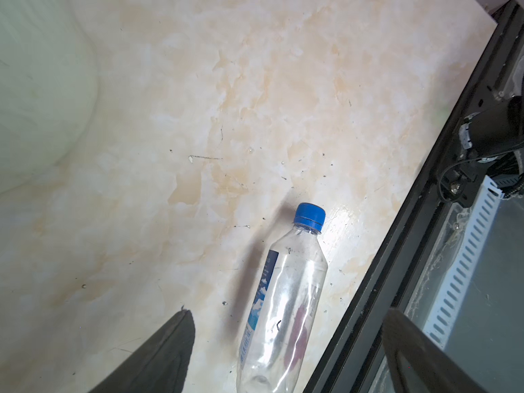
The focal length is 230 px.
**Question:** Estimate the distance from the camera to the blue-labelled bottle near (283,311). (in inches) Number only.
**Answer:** 7.5

